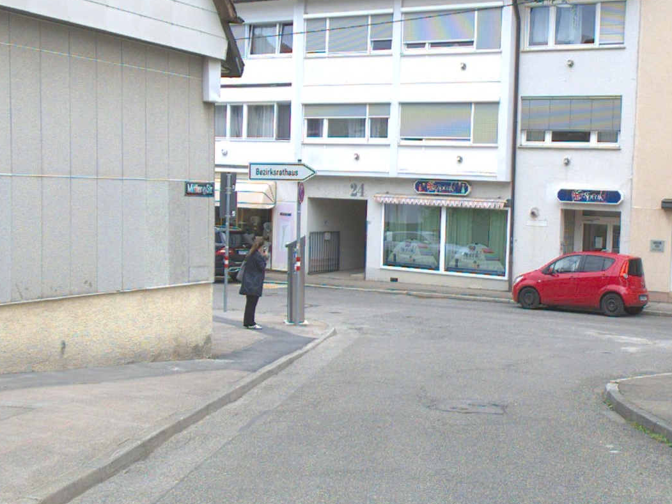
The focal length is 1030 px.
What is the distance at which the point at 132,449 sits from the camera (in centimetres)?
783

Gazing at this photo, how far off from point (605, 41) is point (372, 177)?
347 inches

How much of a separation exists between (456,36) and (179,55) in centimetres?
2045

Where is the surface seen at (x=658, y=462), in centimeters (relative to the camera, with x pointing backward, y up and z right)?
(-833, -165, 265)

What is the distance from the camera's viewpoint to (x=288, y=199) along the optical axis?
121 feet

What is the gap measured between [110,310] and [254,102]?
84.7 ft

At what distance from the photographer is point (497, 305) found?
1151 inches

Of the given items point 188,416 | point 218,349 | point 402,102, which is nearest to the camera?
point 188,416

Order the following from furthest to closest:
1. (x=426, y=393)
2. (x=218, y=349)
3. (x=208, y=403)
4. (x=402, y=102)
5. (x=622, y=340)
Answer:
(x=402, y=102), (x=622, y=340), (x=218, y=349), (x=426, y=393), (x=208, y=403)

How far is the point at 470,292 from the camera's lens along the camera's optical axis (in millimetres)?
31908

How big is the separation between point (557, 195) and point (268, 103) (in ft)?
37.4

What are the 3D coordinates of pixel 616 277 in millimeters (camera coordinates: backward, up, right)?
(-26041, -628, 7200)

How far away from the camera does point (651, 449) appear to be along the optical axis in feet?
29.3

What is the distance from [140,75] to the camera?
12.5 meters

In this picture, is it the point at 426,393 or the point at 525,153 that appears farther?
the point at 525,153

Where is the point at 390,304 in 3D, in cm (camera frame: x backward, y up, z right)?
(-2859, -137, 153)

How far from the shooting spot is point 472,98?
31928 mm

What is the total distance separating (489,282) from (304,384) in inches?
782

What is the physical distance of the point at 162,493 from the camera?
22.3 feet

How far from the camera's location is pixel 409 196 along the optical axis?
33.8 meters

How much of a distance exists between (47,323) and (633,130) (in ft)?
71.6

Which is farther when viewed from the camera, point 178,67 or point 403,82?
point 403,82

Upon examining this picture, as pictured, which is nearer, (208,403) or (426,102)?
(208,403)
